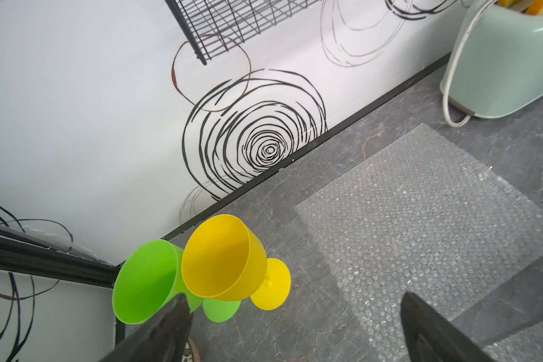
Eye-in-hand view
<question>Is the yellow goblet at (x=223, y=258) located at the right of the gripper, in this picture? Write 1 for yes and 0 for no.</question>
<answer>0</answer>
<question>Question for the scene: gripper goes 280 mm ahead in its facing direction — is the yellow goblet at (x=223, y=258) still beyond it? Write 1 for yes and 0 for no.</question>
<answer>0</answer>
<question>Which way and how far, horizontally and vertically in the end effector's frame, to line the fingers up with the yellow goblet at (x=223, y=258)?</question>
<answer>90 mm left; 132 mm down</answer>
